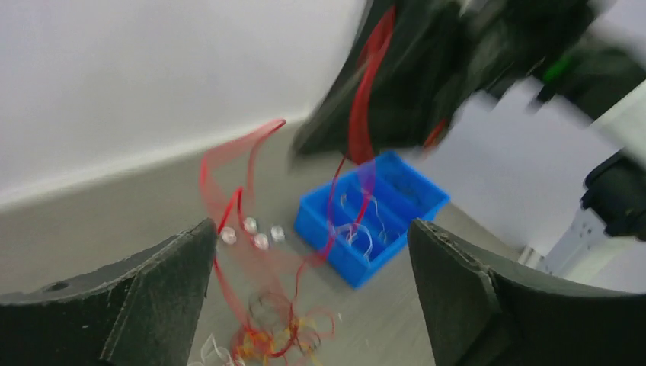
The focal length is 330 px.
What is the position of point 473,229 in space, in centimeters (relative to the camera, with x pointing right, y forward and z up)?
(40.5, 88.4, -12.2)

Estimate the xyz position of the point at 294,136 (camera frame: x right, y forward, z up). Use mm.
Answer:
(-80, 927, 134)

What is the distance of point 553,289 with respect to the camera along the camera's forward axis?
0.216 feet

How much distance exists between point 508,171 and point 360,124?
2.620ft

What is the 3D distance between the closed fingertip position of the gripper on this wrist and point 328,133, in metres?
0.07

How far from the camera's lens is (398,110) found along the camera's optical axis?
20.7cm

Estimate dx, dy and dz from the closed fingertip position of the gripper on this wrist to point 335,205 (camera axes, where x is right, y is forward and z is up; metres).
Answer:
(0.031, 0.588, -0.030)

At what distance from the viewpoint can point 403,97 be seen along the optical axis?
0.661ft

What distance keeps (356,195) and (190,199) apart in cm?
37.3

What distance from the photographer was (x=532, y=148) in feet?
2.63

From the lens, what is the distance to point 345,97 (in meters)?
0.20

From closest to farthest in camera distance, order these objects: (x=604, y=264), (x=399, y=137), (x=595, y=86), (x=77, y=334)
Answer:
1. (x=77, y=334)
2. (x=399, y=137)
3. (x=595, y=86)
4. (x=604, y=264)

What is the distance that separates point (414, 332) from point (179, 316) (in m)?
0.60

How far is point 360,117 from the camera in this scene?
199 millimetres

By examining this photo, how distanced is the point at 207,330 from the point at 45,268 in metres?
0.27

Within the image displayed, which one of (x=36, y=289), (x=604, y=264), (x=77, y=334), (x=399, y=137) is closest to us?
(x=77, y=334)

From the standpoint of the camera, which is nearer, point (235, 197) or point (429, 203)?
point (235, 197)

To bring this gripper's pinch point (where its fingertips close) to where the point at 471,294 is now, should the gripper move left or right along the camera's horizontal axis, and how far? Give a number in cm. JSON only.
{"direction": "right", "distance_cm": 4.2}

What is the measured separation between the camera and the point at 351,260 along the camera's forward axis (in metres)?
0.61

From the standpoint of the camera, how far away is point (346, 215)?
72.3 centimetres

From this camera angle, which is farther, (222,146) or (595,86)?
(222,146)

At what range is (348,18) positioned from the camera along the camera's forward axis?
93.5 centimetres

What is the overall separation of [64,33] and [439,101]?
0.59 m

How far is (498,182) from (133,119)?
2.937 ft

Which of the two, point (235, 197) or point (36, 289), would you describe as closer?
point (36, 289)

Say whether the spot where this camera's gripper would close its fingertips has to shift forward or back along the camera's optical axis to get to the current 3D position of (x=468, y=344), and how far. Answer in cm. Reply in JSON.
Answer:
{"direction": "back", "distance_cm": 6.1}

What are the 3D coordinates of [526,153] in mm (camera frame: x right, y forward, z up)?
(506, 814, 75)
